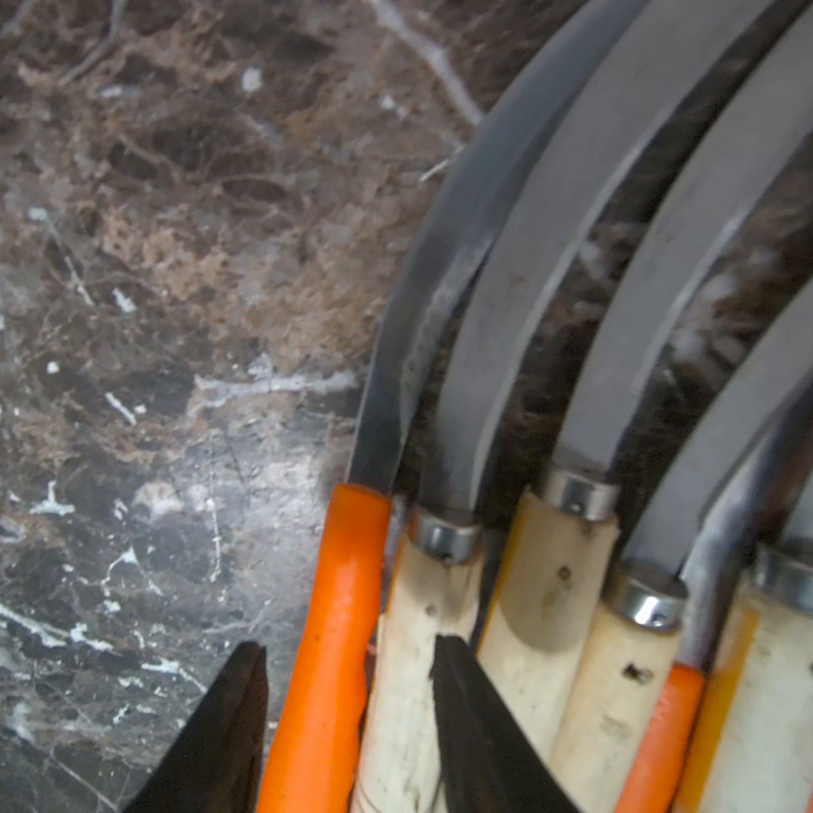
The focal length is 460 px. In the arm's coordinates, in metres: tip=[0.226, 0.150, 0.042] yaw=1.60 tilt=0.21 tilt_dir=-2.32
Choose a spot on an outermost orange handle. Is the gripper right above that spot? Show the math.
Outermost orange handle: pixel (327, 634)
Going straight down, the gripper lands at: (367, 586)
Gap right in the picture ~ -0.010 m
Gap up in the picture ~ -0.015 m
Picture right, in the arm's axes = (cos(yaw), sin(yaw)) = (cos(1.60), sin(1.60)) = (-0.029, 1.000)
Picture up, in the arm's axes = (-sin(yaw), cos(yaw)) = (-1.000, -0.029)
Move = gap right * picture right + gap up * picture up = -0.010 * (-0.029, 1.000) + (-0.015) * (-1.000, -0.029) = (0.015, -0.010) m
Target = tip + move = (0.226, 0.150) + (0.015, -0.010) = (0.241, 0.140) m
Length of the move = sqrt(0.015**2 + (-0.010)**2) = 0.018 m
Lined up (within 0.02 m)? 0.018 < 0.02, so yes
